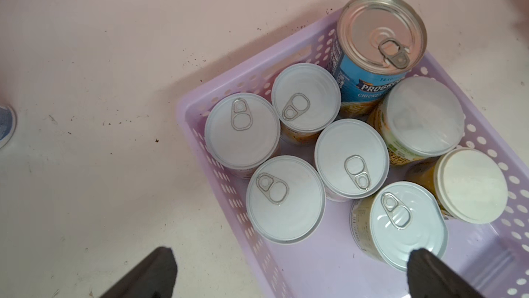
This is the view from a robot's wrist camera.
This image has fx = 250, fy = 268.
left/right distance from the fingertips to the white-lidded can at <351, 156>
Answer in meters. Roughly is fine.
Answer: 0.06 m right
The white-lidded can at <351, 156> — how far ahead of the fingertips along the approach axis (meters)? Roughly is fine.
Answer: about 0.15 m
